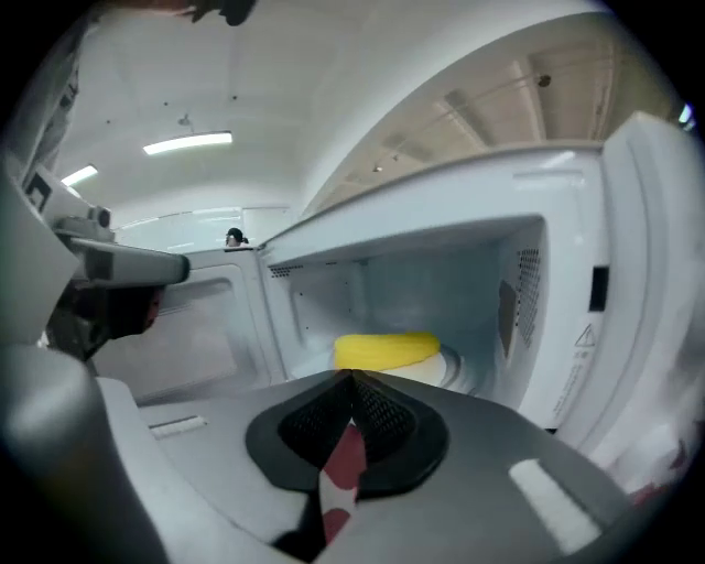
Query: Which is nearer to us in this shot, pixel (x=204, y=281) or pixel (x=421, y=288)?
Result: It's pixel (x=204, y=281).
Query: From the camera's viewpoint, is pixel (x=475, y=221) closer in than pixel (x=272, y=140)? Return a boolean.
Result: True
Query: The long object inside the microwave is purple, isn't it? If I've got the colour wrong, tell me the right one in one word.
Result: Yellow
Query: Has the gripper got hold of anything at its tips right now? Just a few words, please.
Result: Nothing at its tips
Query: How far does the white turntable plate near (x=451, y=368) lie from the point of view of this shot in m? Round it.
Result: 0.21 metres from the camera.
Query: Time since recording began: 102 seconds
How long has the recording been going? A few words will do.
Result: 102 seconds
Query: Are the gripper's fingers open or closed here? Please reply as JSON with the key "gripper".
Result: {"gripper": "closed"}
